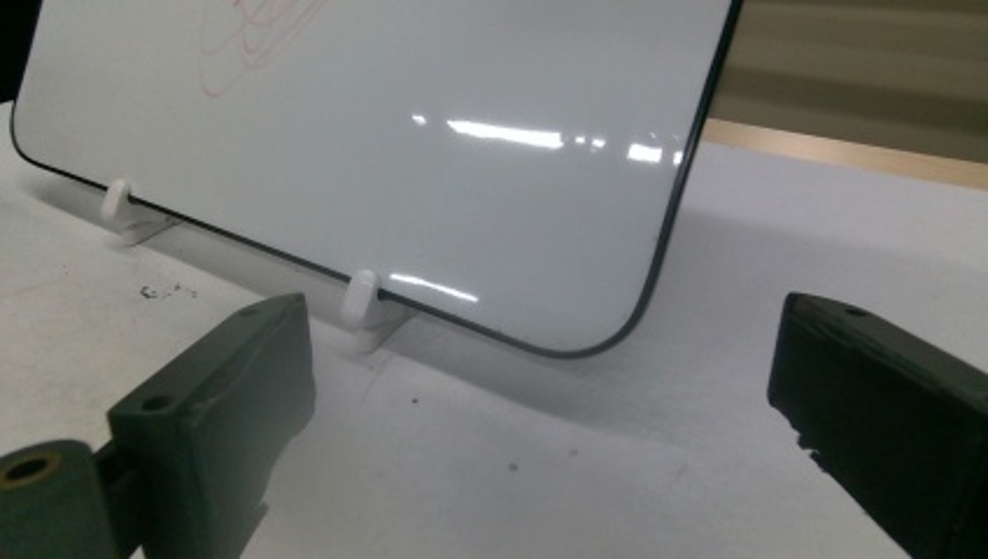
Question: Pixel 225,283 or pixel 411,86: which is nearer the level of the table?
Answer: It's pixel 225,283.

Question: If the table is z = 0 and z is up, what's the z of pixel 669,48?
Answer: It's 11 centimetres up.

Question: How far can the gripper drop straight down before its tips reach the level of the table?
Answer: The drop is 8 centimetres.

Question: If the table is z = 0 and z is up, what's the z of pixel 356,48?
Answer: Its height is 10 centimetres.

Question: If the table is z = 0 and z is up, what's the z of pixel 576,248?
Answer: Its height is 6 centimetres.

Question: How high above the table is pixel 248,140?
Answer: It's 6 centimetres up.

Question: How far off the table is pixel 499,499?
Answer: It's 0 centimetres up.

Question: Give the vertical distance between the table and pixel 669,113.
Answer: It's 9 centimetres up.

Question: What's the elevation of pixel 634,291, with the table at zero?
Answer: It's 5 centimetres up.

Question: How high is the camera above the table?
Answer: The camera is at 16 centimetres.

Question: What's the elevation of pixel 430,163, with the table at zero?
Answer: It's 7 centimetres up.

